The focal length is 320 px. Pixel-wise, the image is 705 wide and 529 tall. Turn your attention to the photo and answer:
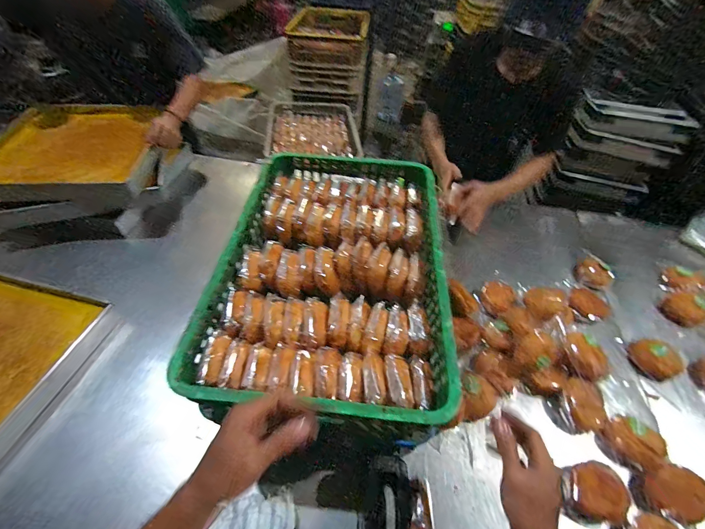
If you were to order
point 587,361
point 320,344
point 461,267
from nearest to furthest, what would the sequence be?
1. point 320,344
2. point 587,361
3. point 461,267

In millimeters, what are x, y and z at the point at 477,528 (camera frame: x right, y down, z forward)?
(221, 469, 569)

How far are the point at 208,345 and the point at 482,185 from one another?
0.812 m

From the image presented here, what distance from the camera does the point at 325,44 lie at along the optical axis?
1.760 meters

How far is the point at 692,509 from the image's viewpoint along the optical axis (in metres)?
0.559

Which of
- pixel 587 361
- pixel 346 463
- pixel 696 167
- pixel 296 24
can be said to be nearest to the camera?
pixel 346 463

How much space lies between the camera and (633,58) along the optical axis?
1161 millimetres

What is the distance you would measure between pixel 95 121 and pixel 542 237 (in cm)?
147.9

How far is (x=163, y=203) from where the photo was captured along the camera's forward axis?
102.1 cm

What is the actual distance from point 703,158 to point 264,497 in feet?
5.325

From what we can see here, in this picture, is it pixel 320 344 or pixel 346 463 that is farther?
pixel 346 463

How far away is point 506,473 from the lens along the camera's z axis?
0.395m

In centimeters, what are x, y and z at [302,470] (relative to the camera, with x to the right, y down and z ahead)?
(-9.2, 38.0, 59.1)

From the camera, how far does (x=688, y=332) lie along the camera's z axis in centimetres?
79.4

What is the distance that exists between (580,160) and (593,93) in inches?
9.46

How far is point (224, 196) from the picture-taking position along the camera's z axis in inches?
46.52

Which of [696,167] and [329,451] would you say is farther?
[696,167]

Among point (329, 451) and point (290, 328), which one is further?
point (329, 451)

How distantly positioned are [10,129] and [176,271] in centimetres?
56.5

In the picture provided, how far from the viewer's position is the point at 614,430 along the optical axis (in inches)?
25.12

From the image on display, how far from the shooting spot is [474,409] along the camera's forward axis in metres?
0.656

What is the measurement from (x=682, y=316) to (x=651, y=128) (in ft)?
2.469

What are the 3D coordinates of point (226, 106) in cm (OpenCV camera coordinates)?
(-81.0, -102.2, 207.2)
